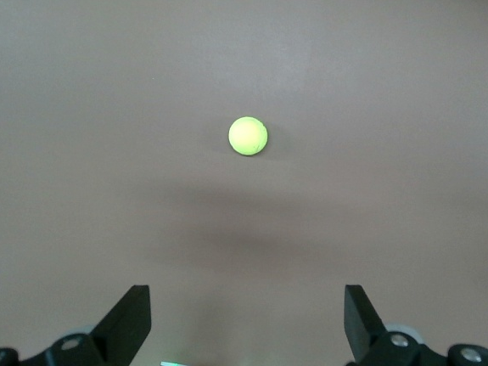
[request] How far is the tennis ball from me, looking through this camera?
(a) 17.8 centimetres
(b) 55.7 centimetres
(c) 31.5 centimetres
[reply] (b) 55.7 centimetres
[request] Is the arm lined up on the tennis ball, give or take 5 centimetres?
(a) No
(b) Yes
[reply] (a) No
